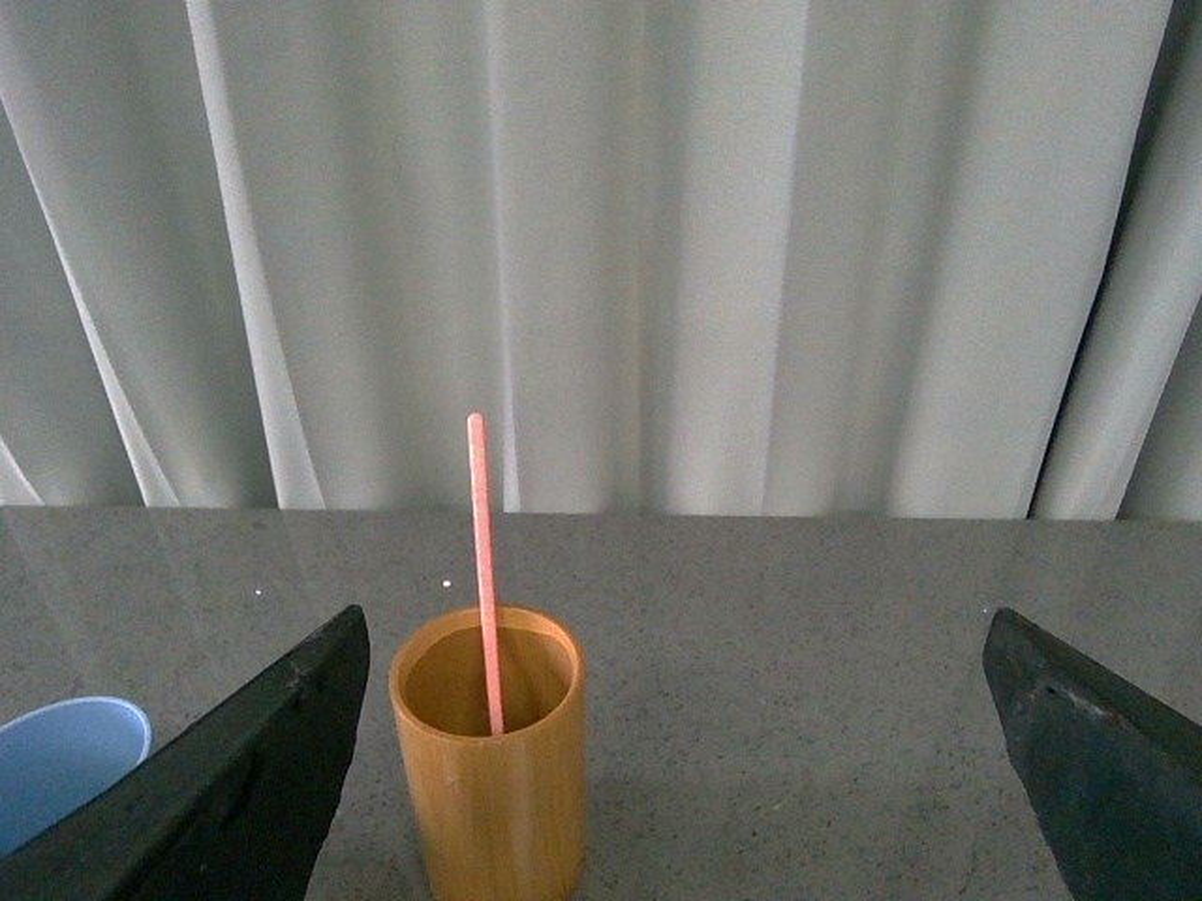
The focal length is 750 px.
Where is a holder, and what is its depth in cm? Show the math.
Location: (489, 774)
Endpoints: (402, 755), (582, 751)
Apparent span = √((582 − 402)² + (755 − 751)²) = 180 px
Real span ≈ 7.4 cm
Distance = focal length × real span ÷ apparent span = 750 × 7.4 ÷ 180 = 30.8 cm
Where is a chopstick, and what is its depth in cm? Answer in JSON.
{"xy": [485, 564], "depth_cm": 33.2}
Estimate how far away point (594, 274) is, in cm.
54.2
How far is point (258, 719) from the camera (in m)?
0.075
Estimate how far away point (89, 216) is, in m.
0.515
